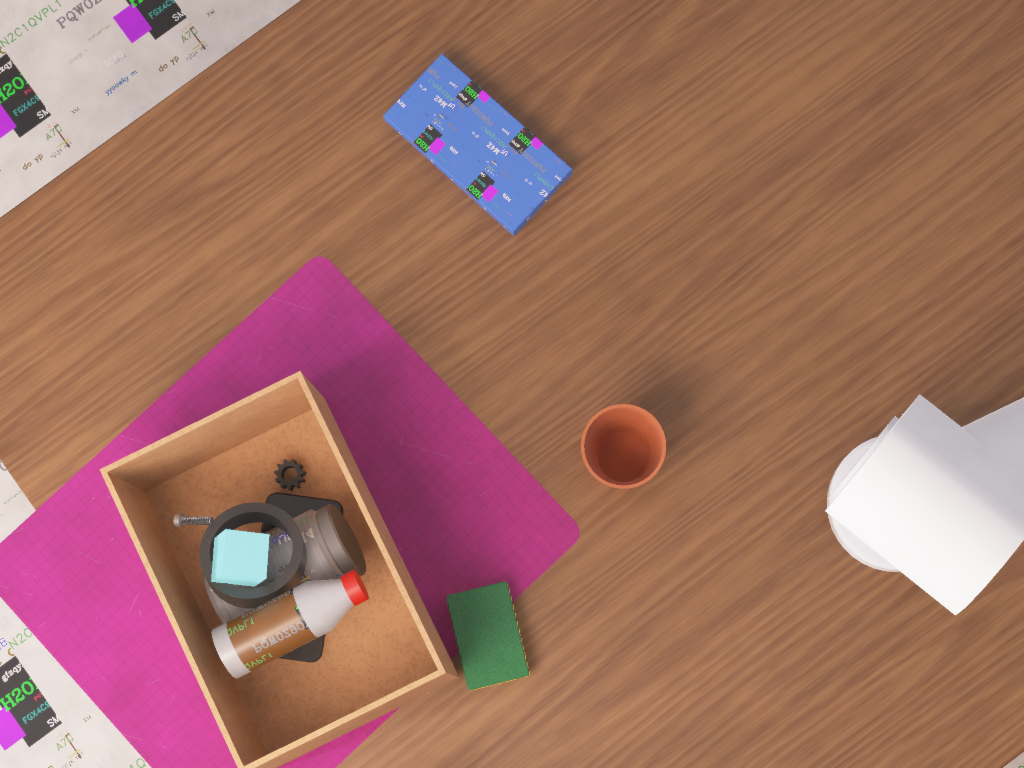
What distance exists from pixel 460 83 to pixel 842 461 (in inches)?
20.58

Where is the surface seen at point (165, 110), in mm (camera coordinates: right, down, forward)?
(-344, -272, 2278)

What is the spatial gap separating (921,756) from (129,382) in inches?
33.05

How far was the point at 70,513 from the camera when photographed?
2221mm

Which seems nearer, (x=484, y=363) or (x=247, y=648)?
(x=247, y=648)

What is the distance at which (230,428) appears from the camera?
2.13 meters

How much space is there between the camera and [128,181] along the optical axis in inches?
89.31

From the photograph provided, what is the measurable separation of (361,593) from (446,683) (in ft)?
0.57

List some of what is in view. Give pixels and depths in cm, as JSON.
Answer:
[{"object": "cup", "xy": [623, 446], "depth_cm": 220.2}, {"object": "cube", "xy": [240, 558], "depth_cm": 204.1}]

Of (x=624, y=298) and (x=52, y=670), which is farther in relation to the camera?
(x=52, y=670)

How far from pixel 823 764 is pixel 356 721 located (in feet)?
1.46

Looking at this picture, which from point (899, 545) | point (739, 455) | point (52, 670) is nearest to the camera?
point (899, 545)

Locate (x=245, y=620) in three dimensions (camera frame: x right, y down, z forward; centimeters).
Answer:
(-23.9, 21.2, 205.5)

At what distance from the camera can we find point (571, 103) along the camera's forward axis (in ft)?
7.41

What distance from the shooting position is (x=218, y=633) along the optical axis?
2057 millimetres

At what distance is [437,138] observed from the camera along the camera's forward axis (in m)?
2.24

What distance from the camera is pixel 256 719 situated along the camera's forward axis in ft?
7.15

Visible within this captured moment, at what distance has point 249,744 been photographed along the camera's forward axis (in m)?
2.10
